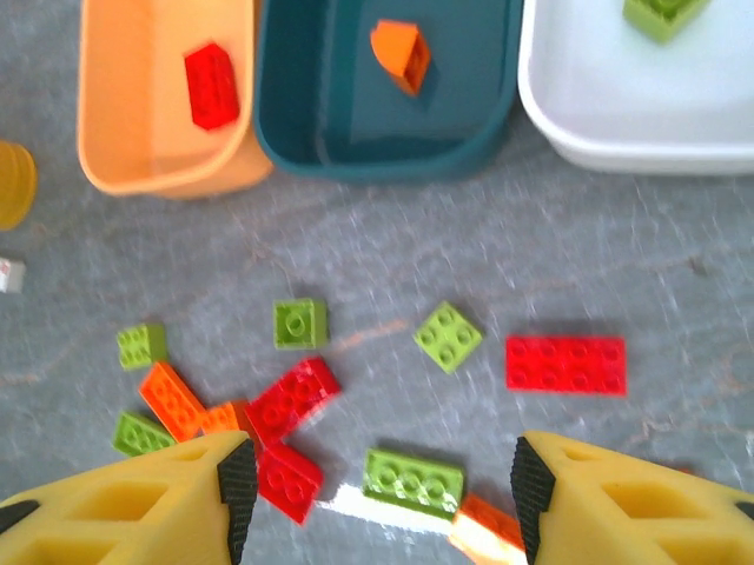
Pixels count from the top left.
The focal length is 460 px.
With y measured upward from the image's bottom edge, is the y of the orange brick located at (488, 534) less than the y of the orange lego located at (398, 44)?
yes
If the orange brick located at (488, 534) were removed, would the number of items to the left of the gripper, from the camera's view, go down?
no
